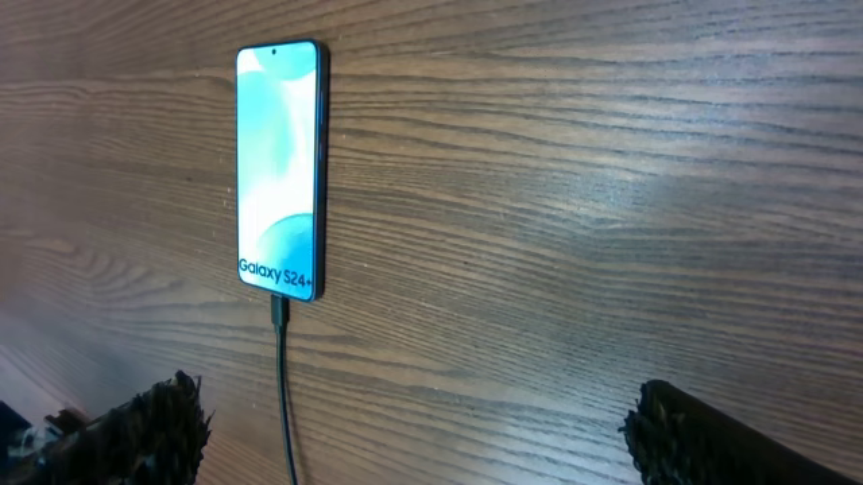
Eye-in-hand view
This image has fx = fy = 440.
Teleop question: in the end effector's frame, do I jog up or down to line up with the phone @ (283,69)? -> Up.
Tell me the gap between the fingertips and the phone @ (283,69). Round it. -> 23 centimeters.
